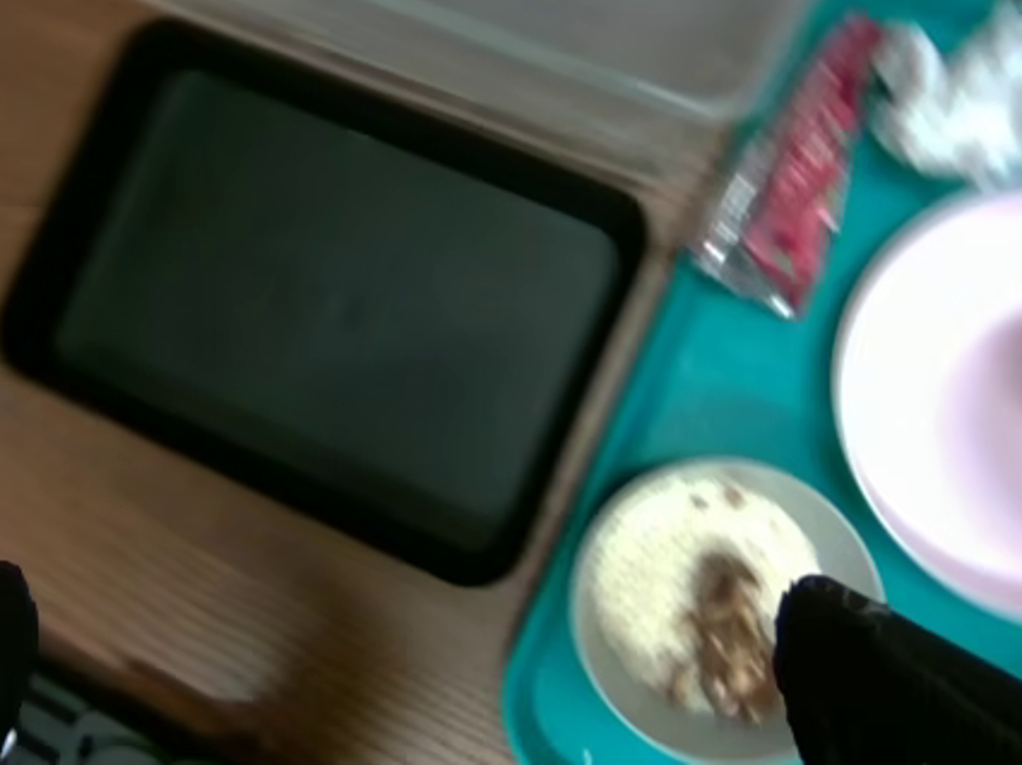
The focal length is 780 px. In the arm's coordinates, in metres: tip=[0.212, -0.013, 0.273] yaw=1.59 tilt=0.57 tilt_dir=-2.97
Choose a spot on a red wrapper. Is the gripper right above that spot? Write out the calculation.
Red wrapper: pixel (773, 222)
Where the gripper would land: (461, 465)
Error right in the image ≈ 0.137 m
Error up in the image ≈ 0.109 m
Image right, in the arm's axes = (cos(yaw), sin(yaw)) = (cos(1.59), sin(1.59)) = (-0.019, 1.000)
Image up, in the arm's axes = (-sin(yaw), cos(yaw)) = (-1.000, -0.019)
Move = error right × image right + error up × image up = 0.137 × (-0.019, 1.000) + 0.109 × (-1.000, -0.019) = (-0.112, 0.135) m
Goal = tip + move = (0.212, -0.013) + (-0.112, 0.135) = (0.100, 0.122) m
Distance to move = √((-0.112)² + 0.135²) = 0.175 m
Lined up (within 0.02 m)? 0.175 ≥ 0.02, so no
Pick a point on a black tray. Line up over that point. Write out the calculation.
Black tray: pixel (323, 282)
Where the gripper would land: (461, 465)
Error right in the image ≈ -0.069 m
Error up in the image ≈ 0.088 m
Image right, in the arm's axes = (cos(yaw), sin(yaw)) = (cos(1.59), sin(1.59)) = (-0.019, 1.000)
Image up, in the arm's axes = (-sin(yaw), cos(yaw)) = (-1.000, -0.019)
Move = error right × image right + error up × image up = -0.069 × (-0.019, 1.000) + 0.088 × (-1.000, -0.019) = (-0.087, -0.071) m
Goal = tip + move = (0.212, -0.013) + (-0.087, -0.071) = (0.125, -0.084) m
Distance to move = √((-0.087)² + (-0.071)²) = 0.112 m
Lined up already (within 0.02 m)? 0.112 ≥ 0.02, so no
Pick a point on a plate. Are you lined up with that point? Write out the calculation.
Plate: pixel (1013, 292)
Where the gripper would land: (461, 465)
Error right in the image ≈ 0.245 m
Error up in the image ≈ 0.080 m
Image right, in the arm's axes = (cos(yaw), sin(yaw)) = (cos(1.59), sin(1.59)) = (-0.019, 1.000)
Image up, in the arm's axes = (-sin(yaw), cos(yaw)) = (-1.000, -0.019)
Move = error right × image right + error up × image up = 0.245 × (-0.019, 1.000) + 0.080 × (-1.000, -0.019) = (-0.085, 0.243) m
Goal = tip + move = (0.212, -0.013) + (-0.085, 0.243) = (0.127, 0.230) m
Distance to move = √((-0.085)² + 0.243²) = 0.257 m
Lined up (within 0.02 m)? 0.257 ≥ 0.02, so no
